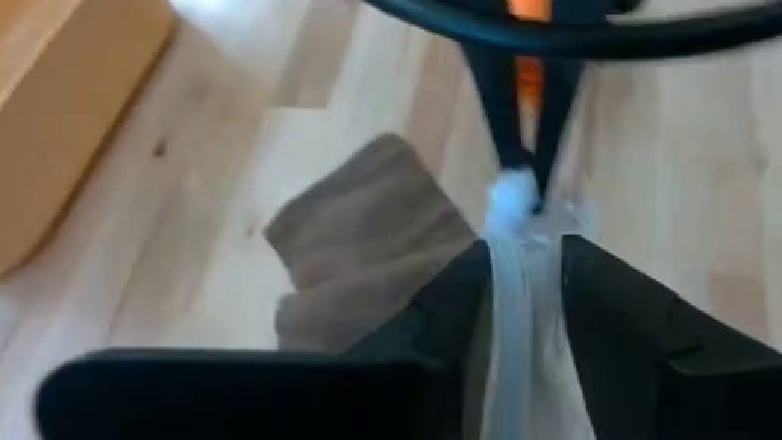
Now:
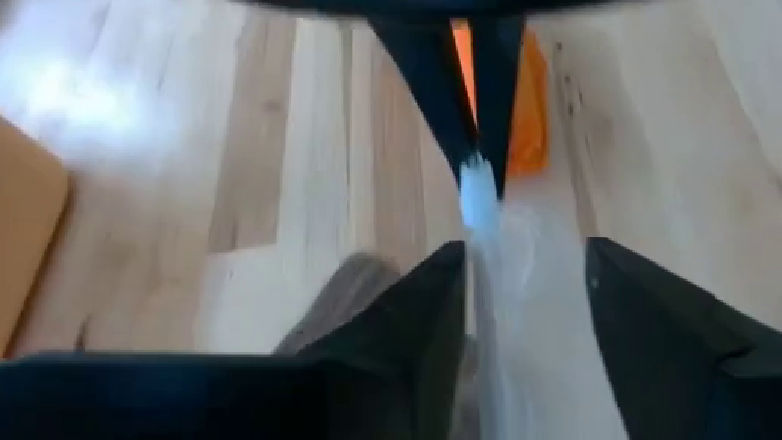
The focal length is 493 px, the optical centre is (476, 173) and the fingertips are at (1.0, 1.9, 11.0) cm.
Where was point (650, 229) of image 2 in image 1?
[637, 185]
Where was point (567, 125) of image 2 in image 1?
[595, 79]
